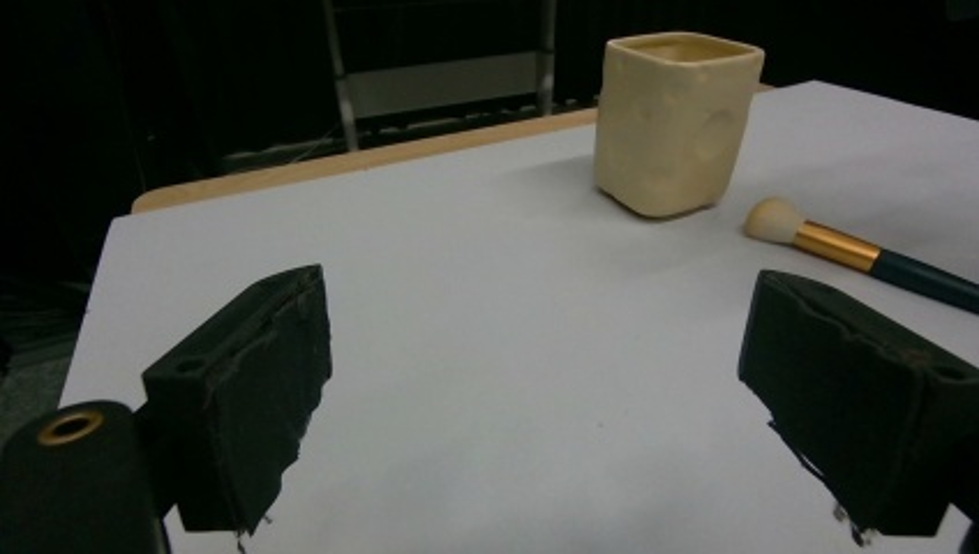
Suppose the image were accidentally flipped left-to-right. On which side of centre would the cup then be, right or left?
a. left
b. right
a. left
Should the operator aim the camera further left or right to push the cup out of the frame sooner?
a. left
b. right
a. left
